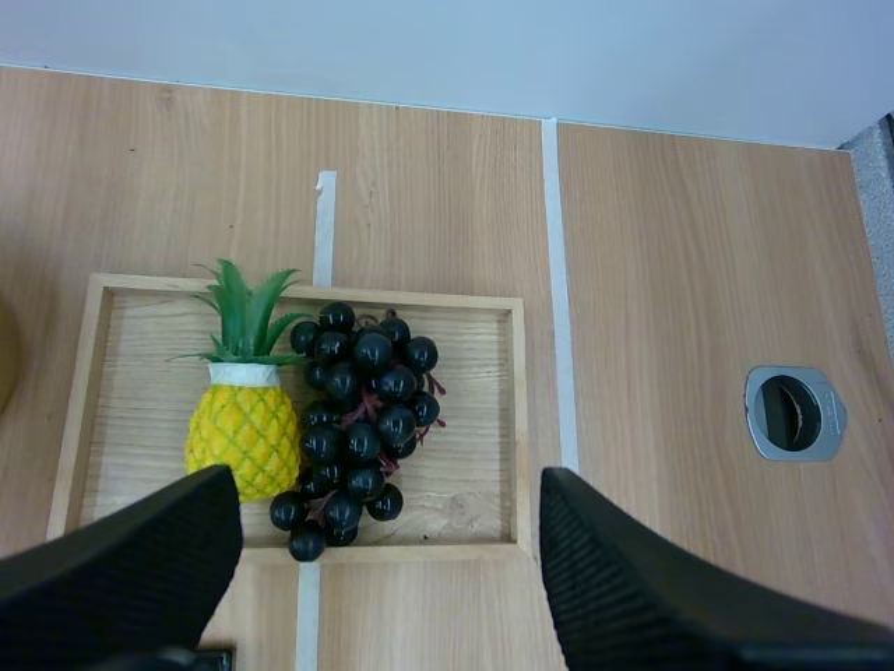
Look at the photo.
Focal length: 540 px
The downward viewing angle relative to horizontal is 74 deg.
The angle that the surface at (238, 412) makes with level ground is 15 deg.
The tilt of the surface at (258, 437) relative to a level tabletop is 24 deg.
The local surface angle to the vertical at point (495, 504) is 89 deg.
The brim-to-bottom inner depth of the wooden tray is 16 mm.
